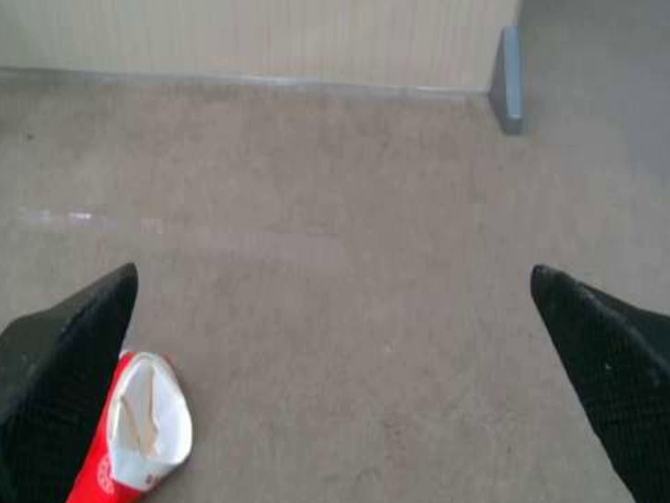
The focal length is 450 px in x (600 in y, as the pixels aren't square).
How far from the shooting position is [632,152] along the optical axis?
3.002ft

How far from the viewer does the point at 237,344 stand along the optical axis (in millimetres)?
529

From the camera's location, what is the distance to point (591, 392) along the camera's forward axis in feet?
0.35

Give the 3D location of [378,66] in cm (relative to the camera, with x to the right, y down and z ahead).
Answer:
(9.5, -31.2, 103.3)

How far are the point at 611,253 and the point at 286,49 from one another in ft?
2.28

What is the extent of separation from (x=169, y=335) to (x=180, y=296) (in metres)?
0.06

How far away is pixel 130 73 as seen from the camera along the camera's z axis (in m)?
1.03

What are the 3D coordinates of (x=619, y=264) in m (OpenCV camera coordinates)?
(0.405, 0.015, 0.676)

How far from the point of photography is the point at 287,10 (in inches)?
38.27

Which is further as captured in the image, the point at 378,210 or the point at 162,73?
the point at 162,73

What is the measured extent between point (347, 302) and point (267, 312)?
4.10 inches

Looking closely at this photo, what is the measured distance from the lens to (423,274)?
63.4cm

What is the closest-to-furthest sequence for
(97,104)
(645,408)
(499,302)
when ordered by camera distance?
(645,408) < (499,302) < (97,104)

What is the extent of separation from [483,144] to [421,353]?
1.569 ft

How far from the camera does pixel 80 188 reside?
2.384 ft

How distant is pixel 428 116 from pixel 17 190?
2.585ft

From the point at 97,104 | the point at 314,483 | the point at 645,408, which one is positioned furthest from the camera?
the point at 97,104

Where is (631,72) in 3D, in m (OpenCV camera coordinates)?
(0.747, -0.339, 1.210)

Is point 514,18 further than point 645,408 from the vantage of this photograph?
Yes

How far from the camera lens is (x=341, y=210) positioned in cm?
72.6

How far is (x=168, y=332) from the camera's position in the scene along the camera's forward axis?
1.755ft

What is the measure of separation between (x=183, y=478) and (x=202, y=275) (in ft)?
0.78

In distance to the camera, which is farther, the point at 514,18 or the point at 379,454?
the point at 514,18
